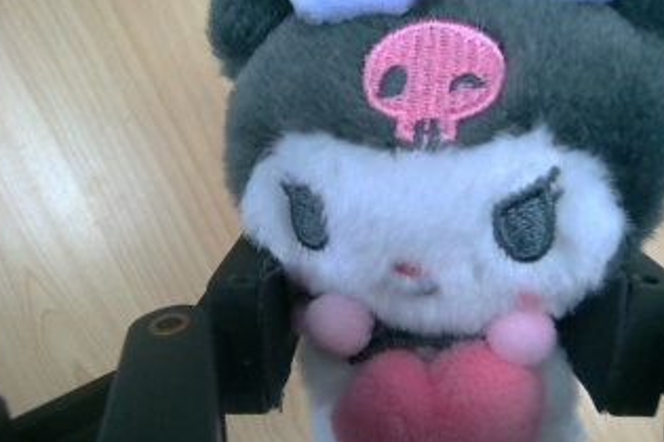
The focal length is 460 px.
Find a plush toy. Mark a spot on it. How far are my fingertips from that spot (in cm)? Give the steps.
Where the fingertips would meet: pixel (417, 236), depth ≈ 11.2 cm
Plush toy: pixel (454, 114), depth ≈ 6.6 cm
Ahead = object depth − fingertip depth = 6.6 − 11.2 = -4.6 cm
Right of the fingertips ≈ 0.2 cm
Down from the fingertips ≈ -2.0 cm
Total distance = √(ahead² + right² + down²) = √((-4.6)² + 0.2² + (-2.0)²) = 5.0 cm
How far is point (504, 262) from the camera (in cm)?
7.1
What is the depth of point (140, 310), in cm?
30.6
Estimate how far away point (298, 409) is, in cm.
31.1
